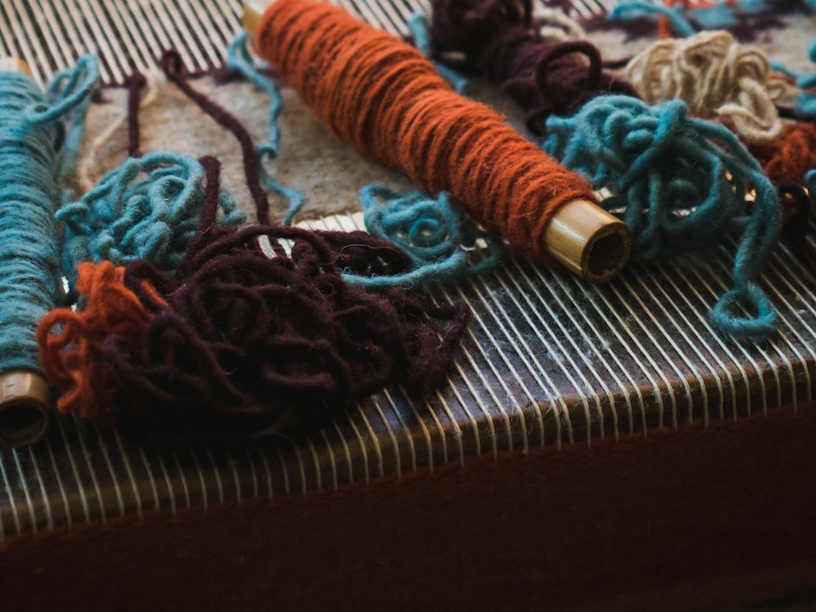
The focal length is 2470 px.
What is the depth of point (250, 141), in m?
0.756
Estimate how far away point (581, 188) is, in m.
0.689
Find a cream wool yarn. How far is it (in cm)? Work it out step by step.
Location: (712, 81)
Edges: (637, 54), (777, 106)
Size in pixels = √((777 - 637)² + (106 - 54)²) = 149 px
Real size ≈ 4.6 cm
Distance = focal length × real size / size in pixels = 2470 × 4.6 / 149 = 76.3 cm
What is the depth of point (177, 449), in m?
0.628
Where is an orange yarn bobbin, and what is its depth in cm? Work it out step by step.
Location: (434, 133)
Edges: (252, 4), (623, 263)
Size in pixels = √((623 - 252)² + (263 - 4)²) = 452 px
Real size ≈ 13.3 cm
Distance = focal length × real size / size in pixels = 2470 × 13.3 / 452 = 72.7 cm
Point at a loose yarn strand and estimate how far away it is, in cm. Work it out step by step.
Location: (274, 122)
Edges: (241, 32), (292, 222)
Size in pixels = √((292 - 241)² + (222 - 32)²) = 197 px
Real size ≈ 6.3 cm
Distance = focal length × real size / size in pixels = 2470 × 6.3 / 197 = 79.0 cm
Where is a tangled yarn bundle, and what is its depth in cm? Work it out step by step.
Location: (246, 333)
Edges: (43, 354), (464, 314)
Size in pixels = √((464 - 43)² + (354 - 314)²) = 423 px
Real size ≈ 10.9 cm
Distance = focal length × real size / size in pixels = 2470 × 10.9 / 423 = 63.6 cm
